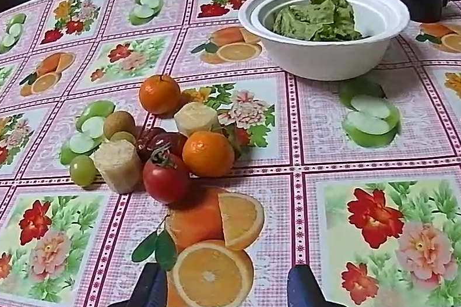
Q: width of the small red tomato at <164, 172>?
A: 0.03 metres
